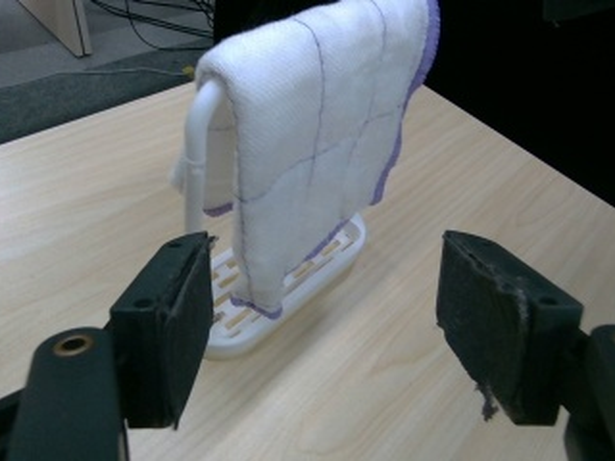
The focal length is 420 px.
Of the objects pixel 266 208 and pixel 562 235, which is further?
pixel 562 235

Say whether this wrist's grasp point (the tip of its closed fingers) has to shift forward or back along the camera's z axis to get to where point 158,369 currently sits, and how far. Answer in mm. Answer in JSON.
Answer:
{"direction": "back", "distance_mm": 46}

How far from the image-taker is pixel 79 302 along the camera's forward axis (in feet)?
0.89

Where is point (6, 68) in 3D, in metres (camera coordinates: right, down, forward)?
(-1.001, -0.541, 1.344)

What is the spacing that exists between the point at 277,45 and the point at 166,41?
1746 millimetres

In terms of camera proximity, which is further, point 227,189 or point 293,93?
point 227,189

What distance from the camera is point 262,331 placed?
26.7 cm

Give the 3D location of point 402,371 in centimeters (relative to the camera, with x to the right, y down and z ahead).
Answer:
(6.6, 9.8, 29.2)

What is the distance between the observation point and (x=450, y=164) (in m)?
0.46

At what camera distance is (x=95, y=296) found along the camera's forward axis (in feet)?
0.91

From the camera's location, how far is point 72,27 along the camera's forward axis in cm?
139.8

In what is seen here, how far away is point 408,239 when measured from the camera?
1.224 ft

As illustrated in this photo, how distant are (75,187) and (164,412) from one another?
1.031 feet

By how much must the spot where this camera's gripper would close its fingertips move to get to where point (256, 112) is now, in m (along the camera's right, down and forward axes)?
(-0.022, -0.046, 0.020)

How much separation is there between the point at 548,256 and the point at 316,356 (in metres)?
0.25

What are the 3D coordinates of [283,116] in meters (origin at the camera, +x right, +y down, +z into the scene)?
(-0.008, -0.040, 0.144)

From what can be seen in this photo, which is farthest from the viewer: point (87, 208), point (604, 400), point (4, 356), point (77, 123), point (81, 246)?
point (77, 123)

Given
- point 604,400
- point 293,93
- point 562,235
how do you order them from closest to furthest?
point 604,400 → point 293,93 → point 562,235

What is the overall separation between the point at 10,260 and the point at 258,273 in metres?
0.20

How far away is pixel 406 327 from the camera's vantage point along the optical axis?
315 millimetres

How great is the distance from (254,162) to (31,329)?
0.21m

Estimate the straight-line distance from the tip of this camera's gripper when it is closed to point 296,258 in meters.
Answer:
0.11

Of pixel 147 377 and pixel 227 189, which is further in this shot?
pixel 227 189

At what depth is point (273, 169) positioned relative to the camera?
15.9cm

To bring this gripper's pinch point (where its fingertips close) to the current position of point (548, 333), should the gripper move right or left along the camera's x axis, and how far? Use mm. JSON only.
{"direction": "right", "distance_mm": 33}

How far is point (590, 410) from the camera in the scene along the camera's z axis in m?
0.06

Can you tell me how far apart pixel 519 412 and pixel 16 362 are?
10.75 inches
